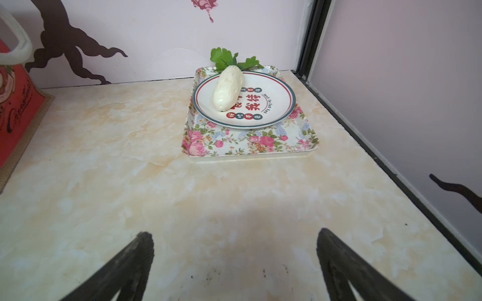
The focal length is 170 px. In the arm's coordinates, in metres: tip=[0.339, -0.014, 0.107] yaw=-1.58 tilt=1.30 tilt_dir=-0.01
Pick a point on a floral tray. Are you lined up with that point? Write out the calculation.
Floral tray: pixel (250, 146)
Spot straight below the gripper: (236, 284)
Error right in the picture ~ 0.022 m
Error up in the picture ~ 0.171 m
Picture right, in the arm's axes = (cos(yaw), sin(yaw)) = (cos(-1.58), sin(-1.58)) = (-0.009, -1.000)
Picture up, in the arm's axes = (-sin(yaw), cos(yaw)) = (1.000, -0.009)
Move = error right * picture right + error up * picture up = 0.022 * (-0.009, -1.000) + 0.171 * (1.000, -0.009) = (0.171, -0.024) m
Target = tip + move = (0.339, -0.014) + (0.171, -0.024) = (0.510, -0.038) m
Length of the move = sqrt(0.171**2 + (-0.024)**2) = 0.173 m
Lined up (within 0.02 m)? 0.173 >= 0.02, so no
